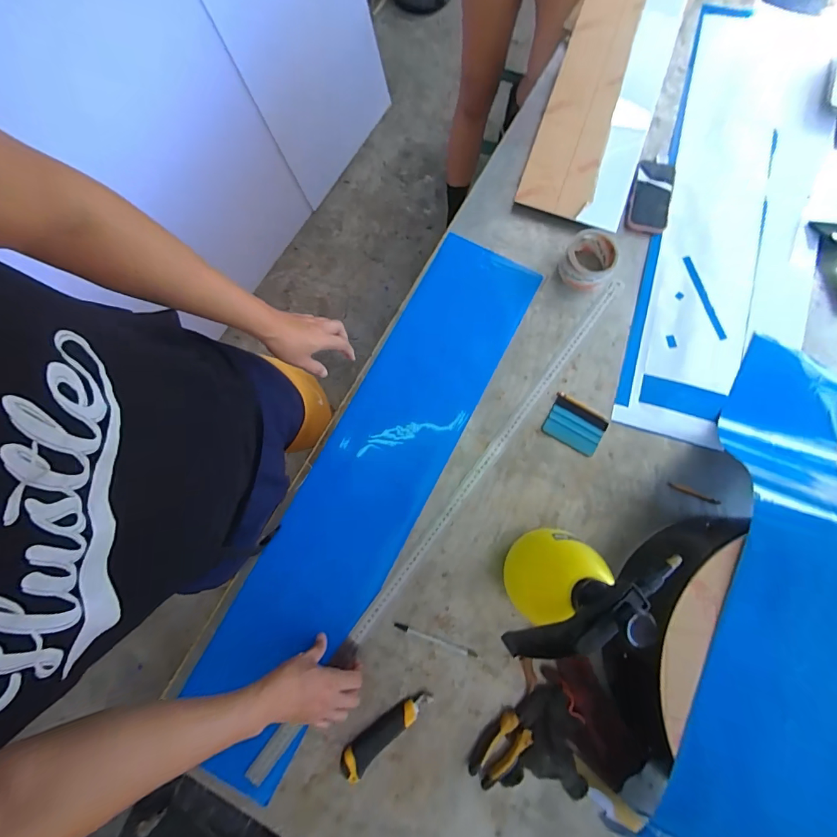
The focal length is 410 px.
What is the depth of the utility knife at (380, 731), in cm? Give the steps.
Opposite edges: (426, 690), (343, 776)
Actual size parallel to the image plane ≈ 17.8 cm
Apparent size = √((426 - 343)² + (776 - 690)²) = 120 px
Depth = focal length × actual size / apparent size = 410 × 17.8 / 120 = 60.8 cm
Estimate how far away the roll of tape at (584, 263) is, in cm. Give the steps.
Opposite edges: (605, 233), (573, 288)
Actual size parallel to the image plane ≈ 11.7 cm
Apparent size = √((605 - 573)² + (288 - 233)²) = 64 px
Depth = focal length × actual size / apparent size = 410 × 11.7 / 64 = 75.0 cm
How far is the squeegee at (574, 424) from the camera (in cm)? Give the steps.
Opposite edges: (549, 411), (601, 440)
Actual size parallel to the image plane ≈ 10.3 cm
Apparent size = √((601 - 549)² + (440 - 411)²) = 60 px
Depth = focal length × actual size / apparent size = 410 × 10.3 / 60 = 70.4 cm
